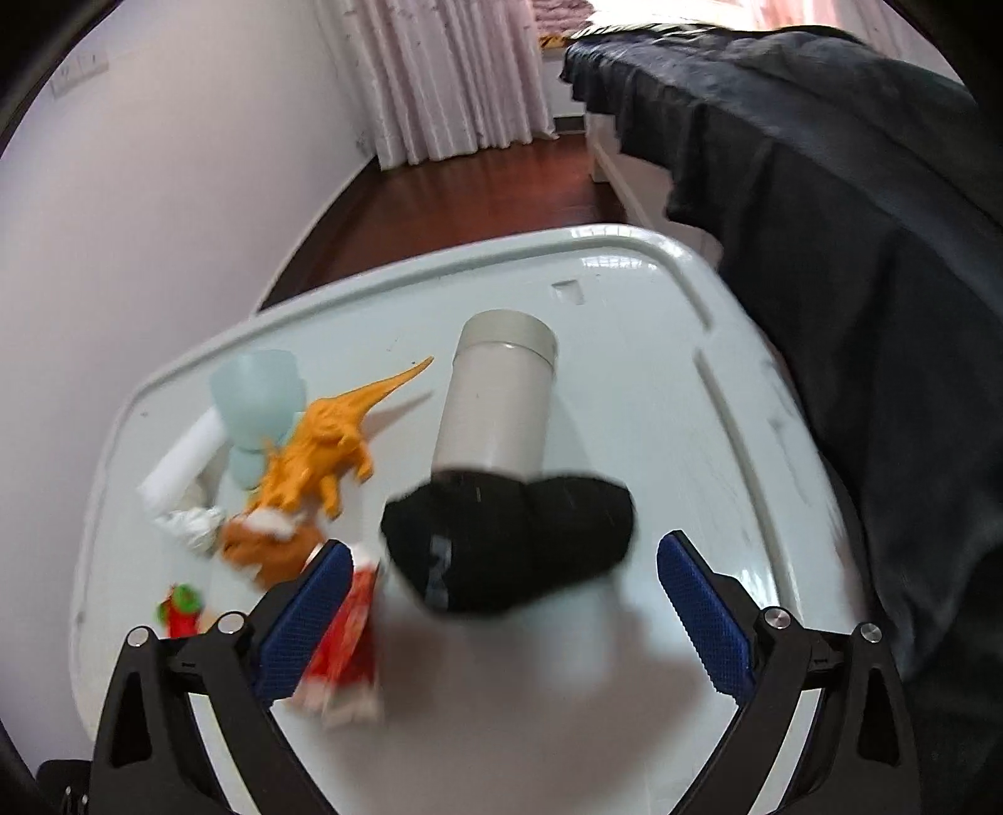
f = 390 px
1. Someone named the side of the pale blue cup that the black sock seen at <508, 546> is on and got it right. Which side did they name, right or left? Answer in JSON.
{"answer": "right"}
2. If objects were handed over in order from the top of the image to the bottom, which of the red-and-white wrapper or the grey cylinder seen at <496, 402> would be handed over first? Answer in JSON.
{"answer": "the grey cylinder"}
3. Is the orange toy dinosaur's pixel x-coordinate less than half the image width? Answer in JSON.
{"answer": "yes"}
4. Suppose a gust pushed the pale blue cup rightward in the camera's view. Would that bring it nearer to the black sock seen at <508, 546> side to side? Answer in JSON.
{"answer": "yes"}
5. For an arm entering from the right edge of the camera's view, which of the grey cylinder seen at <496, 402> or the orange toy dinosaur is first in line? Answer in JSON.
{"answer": "the grey cylinder"}
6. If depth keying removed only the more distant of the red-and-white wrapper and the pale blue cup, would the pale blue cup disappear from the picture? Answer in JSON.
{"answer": "yes"}
